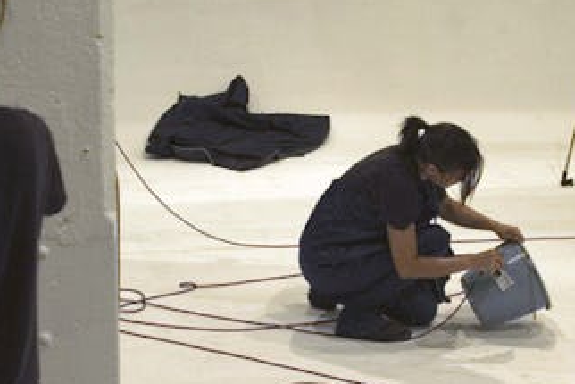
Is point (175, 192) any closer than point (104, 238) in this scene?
No

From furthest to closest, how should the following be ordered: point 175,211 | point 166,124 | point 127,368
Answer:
point 166,124 > point 175,211 > point 127,368

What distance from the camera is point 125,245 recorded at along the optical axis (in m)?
5.29

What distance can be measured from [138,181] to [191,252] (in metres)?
1.25

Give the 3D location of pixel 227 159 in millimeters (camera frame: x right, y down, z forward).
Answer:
(-299, -160, 6705)

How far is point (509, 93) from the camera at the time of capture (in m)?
7.79

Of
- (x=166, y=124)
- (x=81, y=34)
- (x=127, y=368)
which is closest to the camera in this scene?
(x=81, y=34)

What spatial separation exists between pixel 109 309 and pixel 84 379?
0.12 metres

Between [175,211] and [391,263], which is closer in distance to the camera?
[391,263]

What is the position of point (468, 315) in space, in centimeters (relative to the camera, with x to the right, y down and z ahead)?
(62, 42, 455)

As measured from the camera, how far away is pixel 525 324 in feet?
14.6

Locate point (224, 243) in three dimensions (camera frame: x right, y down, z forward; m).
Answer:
(-0.25, 0.21, 5.37)

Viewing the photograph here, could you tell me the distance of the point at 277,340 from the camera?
424 centimetres

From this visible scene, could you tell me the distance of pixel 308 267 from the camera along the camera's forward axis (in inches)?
171

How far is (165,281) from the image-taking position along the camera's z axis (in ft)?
15.9

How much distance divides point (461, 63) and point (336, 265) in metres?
3.73

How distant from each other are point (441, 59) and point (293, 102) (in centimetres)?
90

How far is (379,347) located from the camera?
419 centimetres

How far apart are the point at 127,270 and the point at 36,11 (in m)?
2.93

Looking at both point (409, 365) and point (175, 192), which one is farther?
point (175, 192)

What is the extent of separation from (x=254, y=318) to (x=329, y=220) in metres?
0.44

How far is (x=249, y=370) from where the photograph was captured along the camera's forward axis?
3.95 metres

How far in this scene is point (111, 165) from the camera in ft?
7.24
